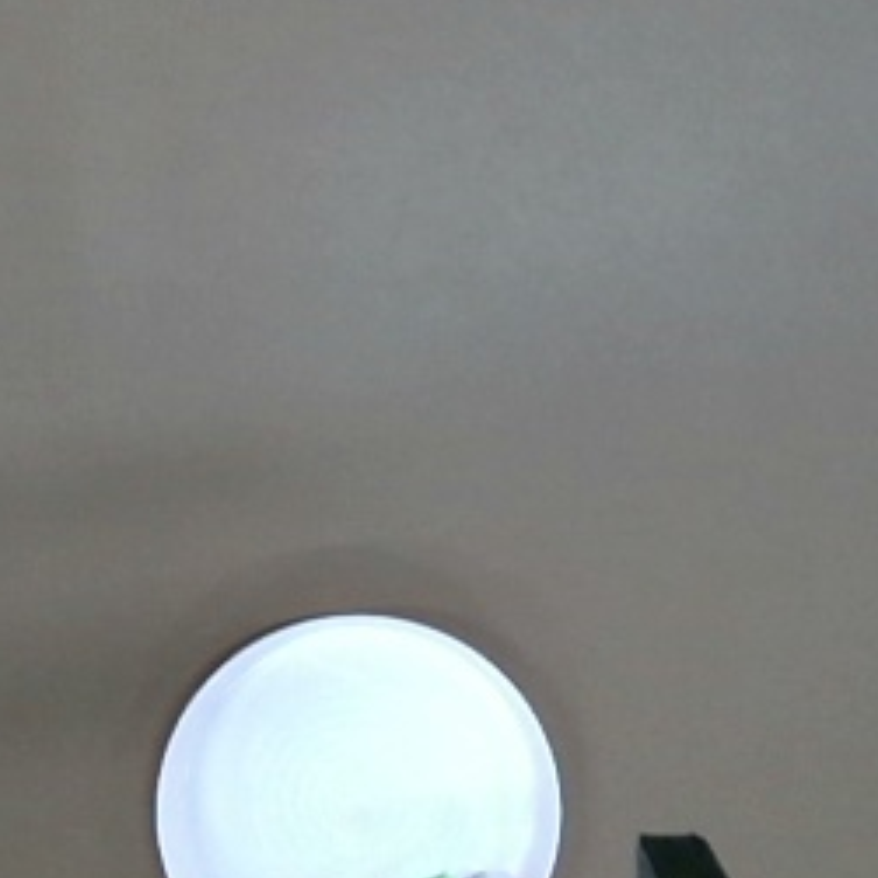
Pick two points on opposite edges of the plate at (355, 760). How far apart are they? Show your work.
Actual size ≈ 18.3 cm
Edge pixels: (159, 815), (557, 815)
Apparent size = 557 - 159 = 398 px
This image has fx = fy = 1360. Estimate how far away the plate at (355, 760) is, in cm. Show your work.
Distance = focal length × actual size / apparent size = 1360 × 18.3 / 398 = 62.5 cm
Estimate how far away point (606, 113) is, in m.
0.615
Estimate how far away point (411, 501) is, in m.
0.625
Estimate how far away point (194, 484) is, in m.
0.625
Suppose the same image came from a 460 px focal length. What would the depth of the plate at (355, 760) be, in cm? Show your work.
Distance = focal length × actual size / apparent size = 460 × 18.3 / 398 = 21.2 cm
